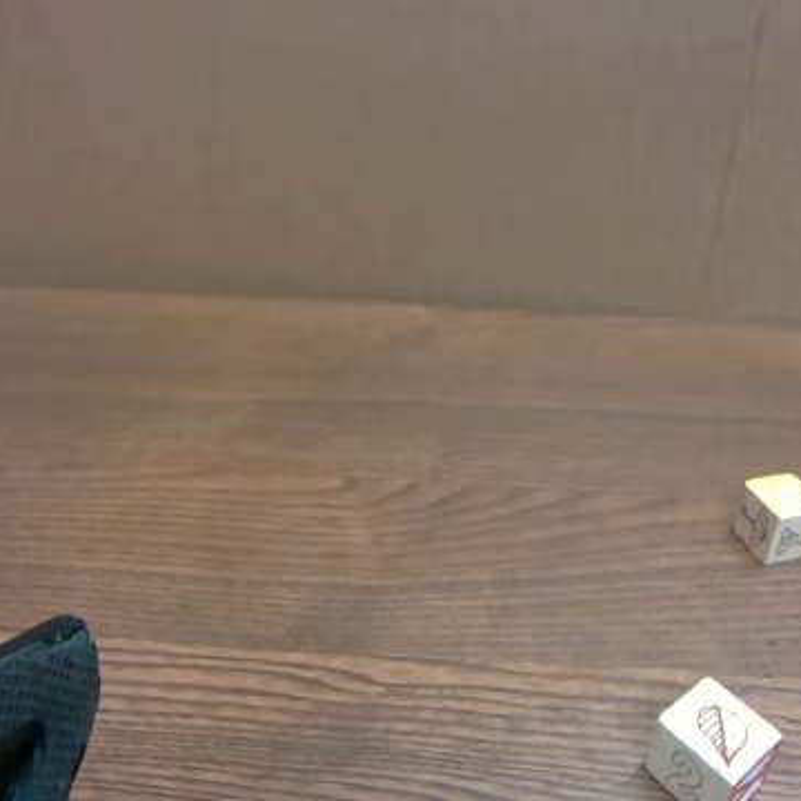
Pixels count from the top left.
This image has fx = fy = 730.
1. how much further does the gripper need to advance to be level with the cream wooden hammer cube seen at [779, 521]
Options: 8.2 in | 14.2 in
8.2 in
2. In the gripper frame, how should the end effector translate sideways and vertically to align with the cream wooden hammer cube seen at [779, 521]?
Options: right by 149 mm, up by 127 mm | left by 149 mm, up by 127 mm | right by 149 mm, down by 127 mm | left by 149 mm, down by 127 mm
right by 149 mm, down by 127 mm
